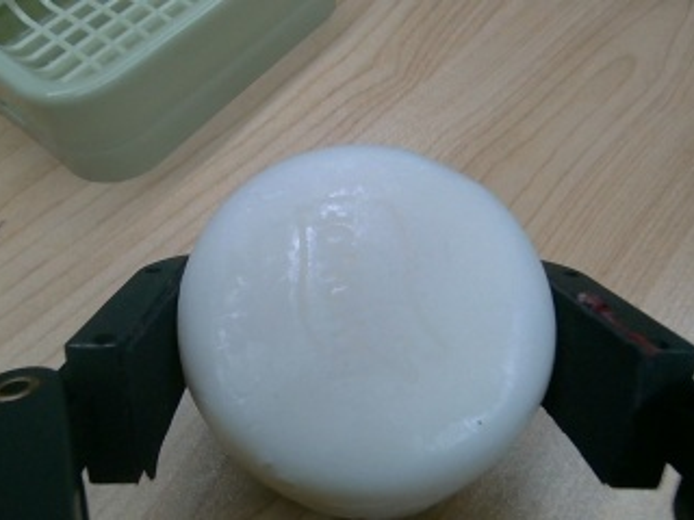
**Question:** Give the pixel coordinates of the white rounded soap bar.
**Answer:** (365,326)

**Question:** From this vantage point, how far off is the point at (131,362)? (Unit: millimeters)
**Answer:** approx. 64 mm

**Question:** the camera and the point at (560,477) more than 200 mm apart? Yes or no?
**Answer:** no

